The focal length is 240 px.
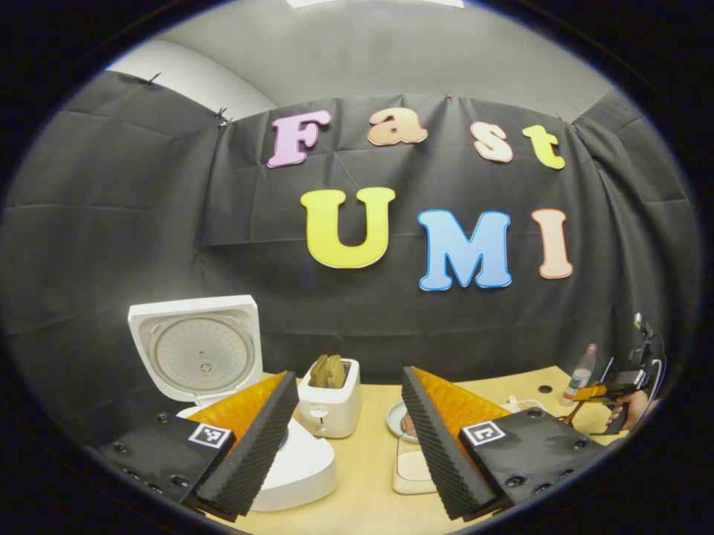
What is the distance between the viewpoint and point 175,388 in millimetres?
322

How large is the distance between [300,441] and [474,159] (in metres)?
1.138

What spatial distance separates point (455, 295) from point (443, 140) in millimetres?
724

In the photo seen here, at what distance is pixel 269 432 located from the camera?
0.265ft

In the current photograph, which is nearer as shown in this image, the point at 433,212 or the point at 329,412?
the point at 329,412

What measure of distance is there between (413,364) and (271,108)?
11.151ft

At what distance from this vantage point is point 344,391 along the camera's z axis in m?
0.487

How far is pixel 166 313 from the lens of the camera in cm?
28.6

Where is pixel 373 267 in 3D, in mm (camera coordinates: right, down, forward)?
(61, -2, 865)

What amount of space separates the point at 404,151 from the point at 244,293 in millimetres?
957

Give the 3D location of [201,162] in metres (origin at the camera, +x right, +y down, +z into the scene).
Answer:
(-0.787, -0.619, 0.904)

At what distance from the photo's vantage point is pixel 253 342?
0.442 metres

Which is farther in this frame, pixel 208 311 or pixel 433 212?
pixel 433 212

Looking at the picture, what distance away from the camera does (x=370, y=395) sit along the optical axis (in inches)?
28.01

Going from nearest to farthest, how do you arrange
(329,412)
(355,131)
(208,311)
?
(208,311) → (329,412) → (355,131)

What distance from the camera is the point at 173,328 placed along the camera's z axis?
31.5 centimetres

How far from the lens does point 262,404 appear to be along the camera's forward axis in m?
0.097

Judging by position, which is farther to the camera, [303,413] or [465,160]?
[465,160]

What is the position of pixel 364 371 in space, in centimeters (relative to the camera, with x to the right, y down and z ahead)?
(3.5, 47.7, 87.6)

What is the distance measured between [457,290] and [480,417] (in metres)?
0.797

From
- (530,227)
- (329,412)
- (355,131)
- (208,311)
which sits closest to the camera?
(208,311)

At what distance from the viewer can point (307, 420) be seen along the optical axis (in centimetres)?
46.9

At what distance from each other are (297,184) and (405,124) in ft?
1.873
